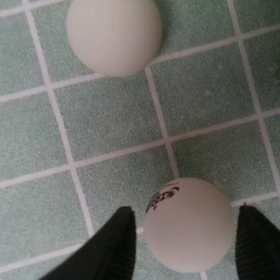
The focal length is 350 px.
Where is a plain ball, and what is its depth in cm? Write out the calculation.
Location: (114, 34)
Endpoints: (68, 38), (162, 38)
Apparent size = 162 - 68 = 94 px
Actual size ≈ 4.0 cm
Distance = focal length · actual size / apparent size = 350 · 4.0 / 94 = 14.9 cm
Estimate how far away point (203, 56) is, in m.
0.18
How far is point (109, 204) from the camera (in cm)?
17.4
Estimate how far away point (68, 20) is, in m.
0.15
